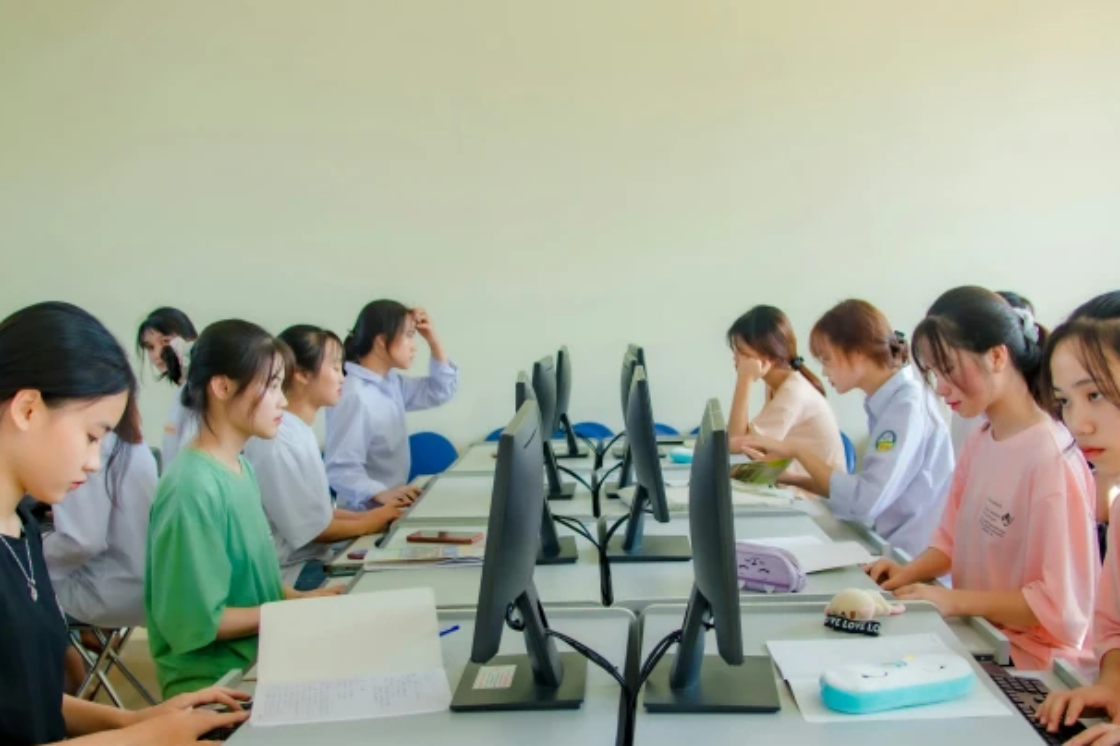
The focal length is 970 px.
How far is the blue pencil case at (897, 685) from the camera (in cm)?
124.9
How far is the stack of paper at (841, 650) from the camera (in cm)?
141.0
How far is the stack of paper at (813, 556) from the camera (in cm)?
206.6
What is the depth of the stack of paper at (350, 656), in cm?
140.9
